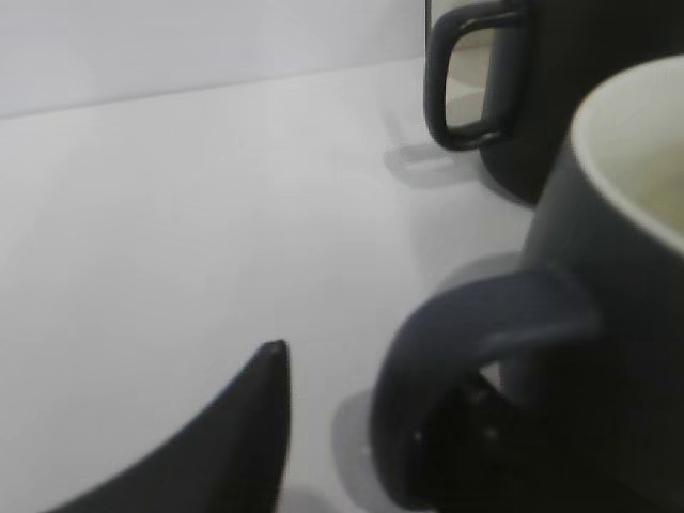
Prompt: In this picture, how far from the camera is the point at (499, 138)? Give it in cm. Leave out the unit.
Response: 20.9

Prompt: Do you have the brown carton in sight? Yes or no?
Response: No.

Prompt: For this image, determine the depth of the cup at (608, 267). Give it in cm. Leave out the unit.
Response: 8.4

